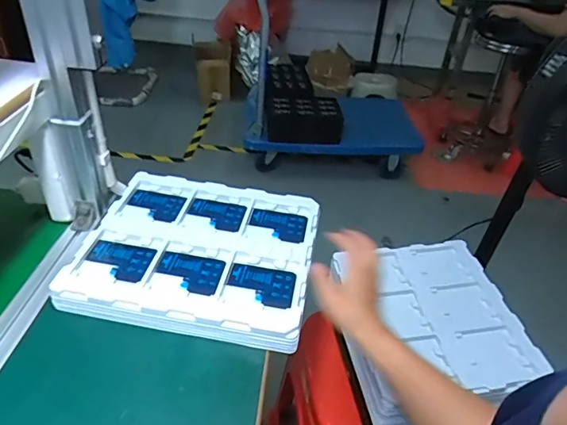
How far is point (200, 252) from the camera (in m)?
0.654
